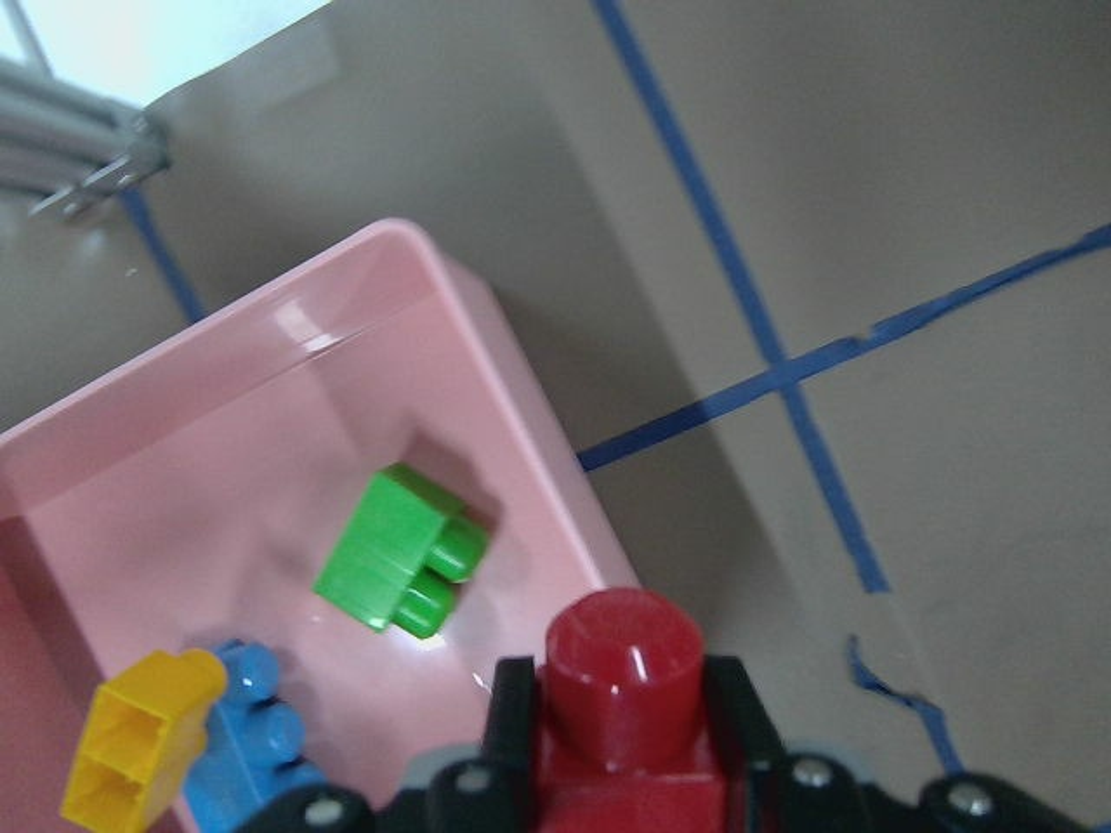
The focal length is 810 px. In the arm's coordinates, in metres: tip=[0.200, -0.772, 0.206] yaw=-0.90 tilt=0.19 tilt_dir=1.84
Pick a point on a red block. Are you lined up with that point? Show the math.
Red block: at (627, 688)
Where the gripper would land: (618, 707)
Offset right in the picture ≈ 0.005 m
Offset up in the picture ≈ 0.015 m
Picture right, in the arm's axes = (cos(yaw), sin(yaw)) = (cos(-0.90), sin(-0.90)) = (0.622, -0.783)
Picture up, in the arm's axes = (-sin(yaw), cos(yaw)) = (0.783, 0.622)
Move = offset right × picture right + offset up × picture up = 0.005 × (0.622, -0.783) + 0.015 × (0.783, 0.622) = (0.015, 0.005) m
Target = tip + move = (0.200, -0.772) + (0.015, 0.005) = (0.215, -0.767) m
Distance to move = √(0.015² + 0.005²) = 0.016 m
Lined up (within 0.02 m)? 0.016 < 0.02, so yes
